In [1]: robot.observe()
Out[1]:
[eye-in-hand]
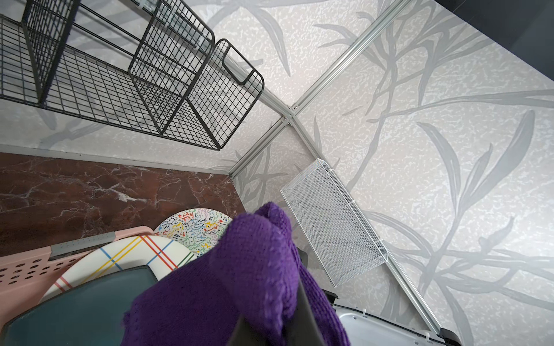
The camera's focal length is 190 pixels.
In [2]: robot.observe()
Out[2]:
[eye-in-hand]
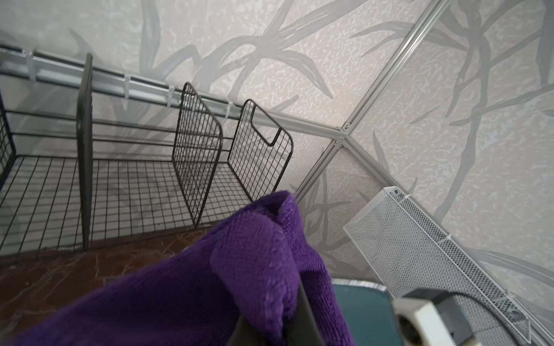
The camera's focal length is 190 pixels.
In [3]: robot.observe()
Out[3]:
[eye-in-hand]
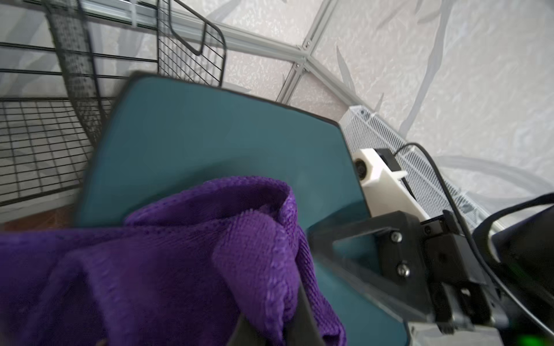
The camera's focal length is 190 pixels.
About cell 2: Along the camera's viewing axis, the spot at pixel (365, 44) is 50.8 centimetres out.
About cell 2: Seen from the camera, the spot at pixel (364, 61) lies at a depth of 54.6 centimetres.
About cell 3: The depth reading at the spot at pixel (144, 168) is 9.2 centimetres.
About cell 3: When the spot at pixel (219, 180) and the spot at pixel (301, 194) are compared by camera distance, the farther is the spot at pixel (301, 194).
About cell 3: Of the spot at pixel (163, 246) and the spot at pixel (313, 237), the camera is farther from the spot at pixel (313, 237).
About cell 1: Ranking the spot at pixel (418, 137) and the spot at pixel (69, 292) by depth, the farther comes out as the spot at pixel (418, 137).
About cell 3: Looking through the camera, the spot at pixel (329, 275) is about 12.5 centimetres away.
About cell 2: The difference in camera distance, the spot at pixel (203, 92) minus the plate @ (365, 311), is 26.5 centimetres.
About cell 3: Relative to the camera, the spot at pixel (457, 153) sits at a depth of 45.4 centimetres.
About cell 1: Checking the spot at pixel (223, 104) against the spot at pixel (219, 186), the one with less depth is the spot at pixel (223, 104).
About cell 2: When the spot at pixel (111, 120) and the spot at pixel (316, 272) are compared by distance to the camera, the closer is the spot at pixel (316, 272).
